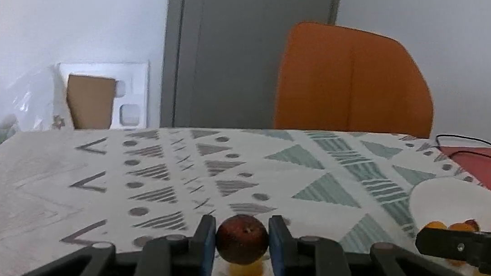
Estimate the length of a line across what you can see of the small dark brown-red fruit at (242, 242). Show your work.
Real size ≈ 2.0 cm
Edges: (242, 215), (242, 264)
Apparent size = 264 - 215 = 49 px
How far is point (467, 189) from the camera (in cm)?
36.2
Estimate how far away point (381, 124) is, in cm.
84.2
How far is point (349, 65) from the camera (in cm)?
81.4
